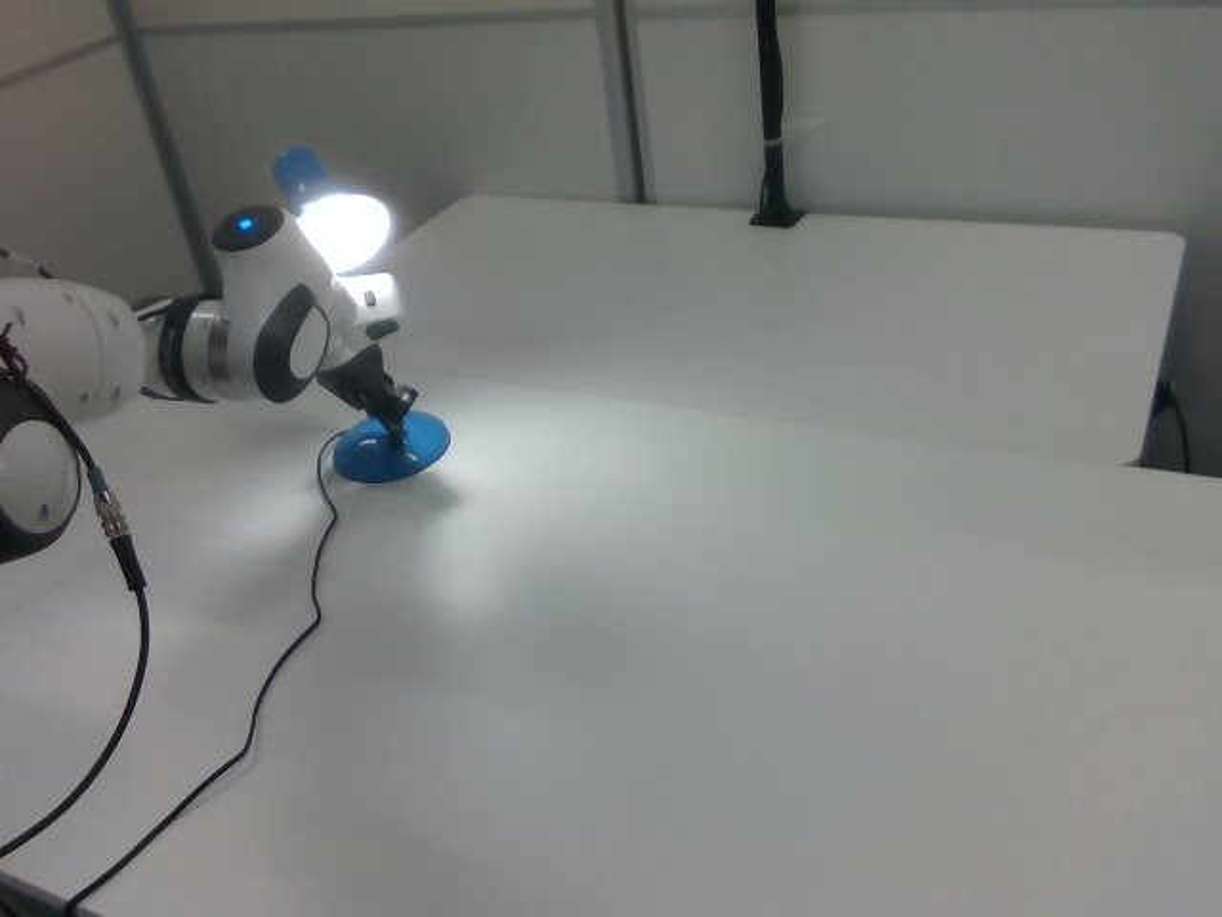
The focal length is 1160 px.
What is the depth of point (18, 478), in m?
0.680
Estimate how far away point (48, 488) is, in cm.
69.7
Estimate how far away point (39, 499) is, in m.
0.691
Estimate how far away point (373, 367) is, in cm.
123.5
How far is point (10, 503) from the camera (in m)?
0.677
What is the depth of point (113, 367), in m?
0.837
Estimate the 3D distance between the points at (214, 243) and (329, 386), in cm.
21.7
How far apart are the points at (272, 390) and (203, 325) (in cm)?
8.6
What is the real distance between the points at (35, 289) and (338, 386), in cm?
44.1
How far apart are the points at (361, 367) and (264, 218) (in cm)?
20.1
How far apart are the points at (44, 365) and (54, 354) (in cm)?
1.1
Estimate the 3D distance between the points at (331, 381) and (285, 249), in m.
0.190
